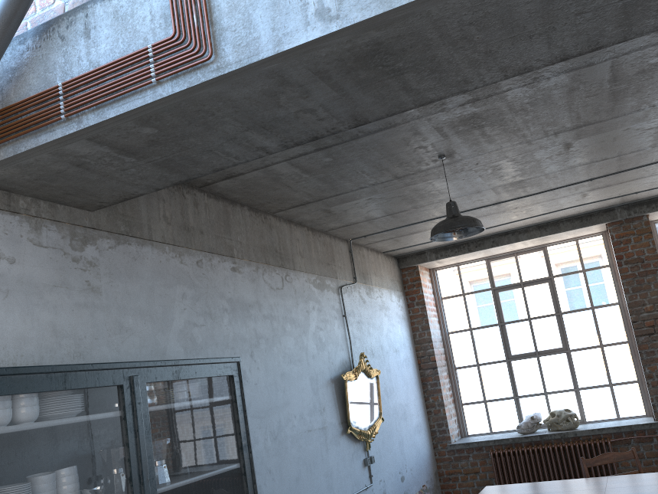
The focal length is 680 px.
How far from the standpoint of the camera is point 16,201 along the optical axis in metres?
4.10

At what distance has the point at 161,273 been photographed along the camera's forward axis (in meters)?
5.29

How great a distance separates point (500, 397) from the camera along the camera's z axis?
442 inches

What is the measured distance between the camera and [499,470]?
1013cm

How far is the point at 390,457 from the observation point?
29.4 feet

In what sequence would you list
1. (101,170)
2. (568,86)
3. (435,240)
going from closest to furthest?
(101,170) < (568,86) < (435,240)

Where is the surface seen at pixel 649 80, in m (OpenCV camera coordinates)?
(2.47, -1.28, 5.33)

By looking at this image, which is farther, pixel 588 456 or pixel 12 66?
pixel 588 456

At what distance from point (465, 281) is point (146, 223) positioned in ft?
24.6

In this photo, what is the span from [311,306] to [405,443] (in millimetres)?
3125

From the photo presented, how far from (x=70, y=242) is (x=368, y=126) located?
7.78 feet

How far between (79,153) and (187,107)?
0.77 meters

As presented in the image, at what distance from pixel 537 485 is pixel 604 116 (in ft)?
10.6

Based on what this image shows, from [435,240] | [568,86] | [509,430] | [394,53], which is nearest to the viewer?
[394,53]

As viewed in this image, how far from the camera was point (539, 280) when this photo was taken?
1119 centimetres

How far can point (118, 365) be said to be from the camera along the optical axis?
12.3ft

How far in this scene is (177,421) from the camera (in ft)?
13.6

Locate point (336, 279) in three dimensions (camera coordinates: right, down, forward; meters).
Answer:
(0.09, 0.42, 8.62)

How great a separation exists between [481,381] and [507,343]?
30.3 inches

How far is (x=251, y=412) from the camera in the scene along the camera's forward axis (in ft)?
19.8

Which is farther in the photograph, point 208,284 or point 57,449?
point 208,284

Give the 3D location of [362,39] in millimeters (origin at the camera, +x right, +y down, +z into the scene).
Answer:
(144, -900, 2961)

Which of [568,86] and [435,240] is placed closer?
[568,86]
